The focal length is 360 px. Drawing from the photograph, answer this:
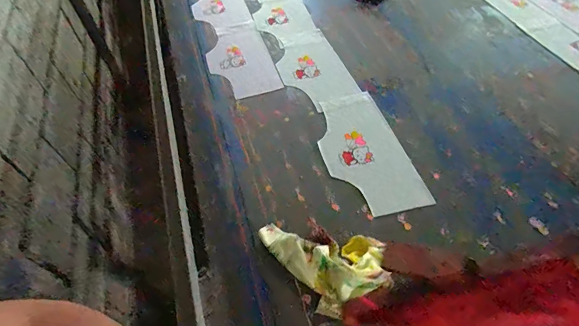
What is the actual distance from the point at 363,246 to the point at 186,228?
30.8 cm

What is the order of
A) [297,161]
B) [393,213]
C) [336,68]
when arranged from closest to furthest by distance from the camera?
[393,213] < [297,161] < [336,68]

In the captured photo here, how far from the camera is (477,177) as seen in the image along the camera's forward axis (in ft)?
2.118

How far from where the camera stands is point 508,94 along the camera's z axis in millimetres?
764

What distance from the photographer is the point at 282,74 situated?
0.862 metres

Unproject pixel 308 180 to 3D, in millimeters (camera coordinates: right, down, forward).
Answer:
(36, 33, 672)

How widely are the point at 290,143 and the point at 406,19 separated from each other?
52.1cm

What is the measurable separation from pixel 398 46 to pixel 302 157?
42.1 centimetres

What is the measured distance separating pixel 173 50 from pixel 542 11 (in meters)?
0.997

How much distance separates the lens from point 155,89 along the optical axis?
835 mm

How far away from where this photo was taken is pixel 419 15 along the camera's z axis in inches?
38.47

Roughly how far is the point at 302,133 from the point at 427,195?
0.273 meters

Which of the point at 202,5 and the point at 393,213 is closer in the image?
the point at 393,213

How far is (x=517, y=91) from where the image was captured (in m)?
0.768

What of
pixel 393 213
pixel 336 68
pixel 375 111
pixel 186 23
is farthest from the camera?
pixel 186 23

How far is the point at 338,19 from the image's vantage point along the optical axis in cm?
102.9

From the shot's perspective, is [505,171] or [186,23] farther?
[186,23]

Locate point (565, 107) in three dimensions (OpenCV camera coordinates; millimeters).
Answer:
(564, -114, 734)

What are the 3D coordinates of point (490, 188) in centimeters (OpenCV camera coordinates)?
(35.2, 4.5, 62.9)

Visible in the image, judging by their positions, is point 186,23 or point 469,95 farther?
point 186,23

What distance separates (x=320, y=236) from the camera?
0.597 meters

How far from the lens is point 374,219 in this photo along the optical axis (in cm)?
61.6

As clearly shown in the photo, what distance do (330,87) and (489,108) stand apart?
33.7 cm
